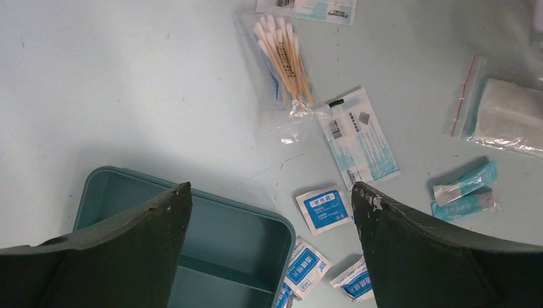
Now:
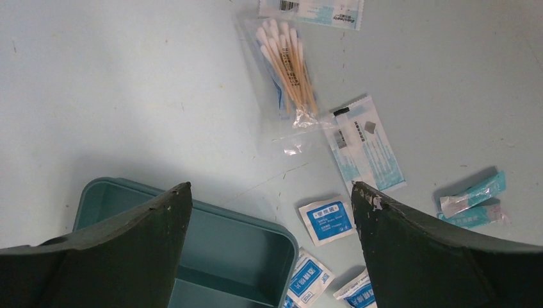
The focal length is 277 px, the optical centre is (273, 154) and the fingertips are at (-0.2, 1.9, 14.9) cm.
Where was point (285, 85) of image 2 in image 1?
[281, 77]
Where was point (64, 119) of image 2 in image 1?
[69, 111]
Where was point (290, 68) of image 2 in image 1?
[286, 61]
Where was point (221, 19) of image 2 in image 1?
[221, 16]
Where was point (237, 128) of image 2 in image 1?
[235, 118]
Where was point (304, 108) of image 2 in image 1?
[300, 99]
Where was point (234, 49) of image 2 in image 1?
[232, 44]
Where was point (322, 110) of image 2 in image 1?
[318, 102]
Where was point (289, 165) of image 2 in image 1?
[286, 154]
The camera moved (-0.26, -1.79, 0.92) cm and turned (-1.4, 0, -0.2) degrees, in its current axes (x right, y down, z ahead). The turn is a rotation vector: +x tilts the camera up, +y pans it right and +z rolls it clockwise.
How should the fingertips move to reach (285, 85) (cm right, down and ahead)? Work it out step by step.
Same point in image 1: (281, 77)
Lens distortion: small, but there's too little parallax to triangulate reliably
Estimated depth ≈ 27.3 cm
Right of the camera = (x − centre x) × depth ÷ focal length = (285 − 273) × 27.3 ÷ 277 = 1.2 cm
Down from the camera = (y − centre y) × depth ÷ focal length = (85 − 154) × 27.3 ÷ 277 = -6.8 cm
From the fingertips = (right, down, depth) − fingertips = (1.2, -6.8, 27.3) − (-0.2, 1.9, 14.9) = (1.4, -8.7, 12.4) cm
Between the fingers? no
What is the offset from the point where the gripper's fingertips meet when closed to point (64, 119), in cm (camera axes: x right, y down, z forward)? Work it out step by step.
Same point in image 1: (69, 111)
Lens distortion: small
With the camera's turn undone = (69, 111) rotated by (1.4, 0, 0.2) degrees = (68, 103)
Shift in y = 103 − 119 = -16 px
Pixels from centre = 103 − 154 = -51 px
Depth = (focal length × move down − pixels from centre × move ahead) ÷ shift = (277 × (-1.79) − (-51) × 0.92) ÷ (-16) = (-495.83 − (-46.92)) ÷ (-16) = -448.91 ÷ (-16) = 28.1 cm
Right of the camera ≈ -21.5 cm
Down from the camera ≈ -3.6 cm
From the fingertips = (right, down, depth) − fingertips = (-21.5, -3.6, 28.1) − (-0.2, 1.9, 14.9) = (-21.3, -5.5, 13.2) cm
Between the fingers? no
